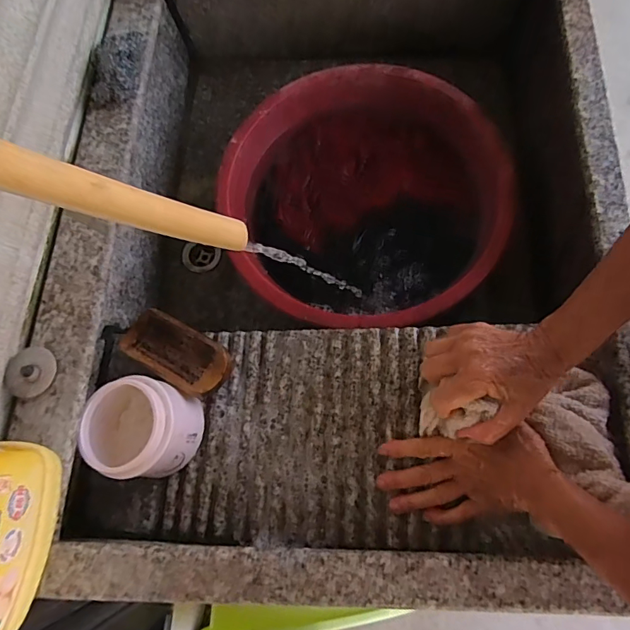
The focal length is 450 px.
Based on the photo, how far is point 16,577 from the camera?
35.9cm

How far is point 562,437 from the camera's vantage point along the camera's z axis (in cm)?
37.2

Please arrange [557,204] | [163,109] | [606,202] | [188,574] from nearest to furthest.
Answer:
1. [188,574]
2. [606,202]
3. [557,204]
4. [163,109]

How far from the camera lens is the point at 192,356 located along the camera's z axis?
0.508 m

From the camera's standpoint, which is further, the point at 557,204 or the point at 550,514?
the point at 557,204

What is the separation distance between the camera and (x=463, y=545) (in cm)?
41.6

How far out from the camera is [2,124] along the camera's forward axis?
1.343 ft

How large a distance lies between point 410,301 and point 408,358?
0.115 m

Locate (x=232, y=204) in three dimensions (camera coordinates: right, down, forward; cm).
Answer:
(-10.8, -14.7, 60.6)

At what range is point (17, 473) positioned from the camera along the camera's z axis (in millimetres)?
359

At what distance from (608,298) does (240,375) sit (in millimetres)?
369

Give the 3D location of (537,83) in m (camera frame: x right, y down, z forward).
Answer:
(0.363, -0.378, 0.698)

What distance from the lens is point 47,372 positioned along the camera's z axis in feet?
1.474

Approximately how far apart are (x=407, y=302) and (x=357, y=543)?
0.909 feet

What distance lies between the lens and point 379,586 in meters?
0.370

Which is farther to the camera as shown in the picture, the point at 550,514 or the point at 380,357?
the point at 380,357

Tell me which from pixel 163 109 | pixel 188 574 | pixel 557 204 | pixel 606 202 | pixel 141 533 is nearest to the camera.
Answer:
pixel 188 574

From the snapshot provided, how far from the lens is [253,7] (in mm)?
700

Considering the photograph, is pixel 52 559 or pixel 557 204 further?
pixel 557 204

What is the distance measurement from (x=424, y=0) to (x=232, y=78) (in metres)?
0.333

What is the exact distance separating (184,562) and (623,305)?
40.6 centimetres

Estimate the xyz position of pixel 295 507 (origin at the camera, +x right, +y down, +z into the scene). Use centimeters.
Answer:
(-1.8, 19.0, 46.2)

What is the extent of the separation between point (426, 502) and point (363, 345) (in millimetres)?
165
